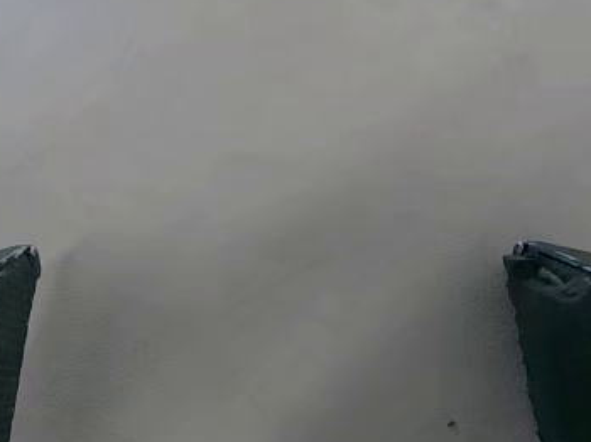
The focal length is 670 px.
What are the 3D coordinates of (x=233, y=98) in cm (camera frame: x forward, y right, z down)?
(12.7, -1.2, -2.4)

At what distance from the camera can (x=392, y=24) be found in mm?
133

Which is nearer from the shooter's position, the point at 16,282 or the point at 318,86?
the point at 16,282

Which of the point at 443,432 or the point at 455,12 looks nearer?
the point at 443,432

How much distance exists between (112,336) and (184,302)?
0.01 meters

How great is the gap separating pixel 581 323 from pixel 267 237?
5.0 cm

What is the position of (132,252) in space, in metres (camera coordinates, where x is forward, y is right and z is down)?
(0.113, -0.028, 0.005)

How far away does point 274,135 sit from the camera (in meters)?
0.12

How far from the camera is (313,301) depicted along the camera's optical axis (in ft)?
0.35

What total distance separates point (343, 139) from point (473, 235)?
0.092 ft

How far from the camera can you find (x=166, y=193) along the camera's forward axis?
0.389 feet

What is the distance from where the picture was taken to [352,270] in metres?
0.11

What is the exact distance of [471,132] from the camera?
0.12 metres

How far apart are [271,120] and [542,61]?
0.05m

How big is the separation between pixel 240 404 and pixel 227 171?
0.04 meters

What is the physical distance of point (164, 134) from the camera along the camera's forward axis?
0.409 feet

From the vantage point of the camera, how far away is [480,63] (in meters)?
0.13

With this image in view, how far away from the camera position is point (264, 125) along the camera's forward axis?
0.12 m

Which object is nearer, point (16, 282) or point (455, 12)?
point (16, 282)

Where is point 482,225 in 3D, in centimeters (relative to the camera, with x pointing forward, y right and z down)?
(11.3, 3.0, 0.1)
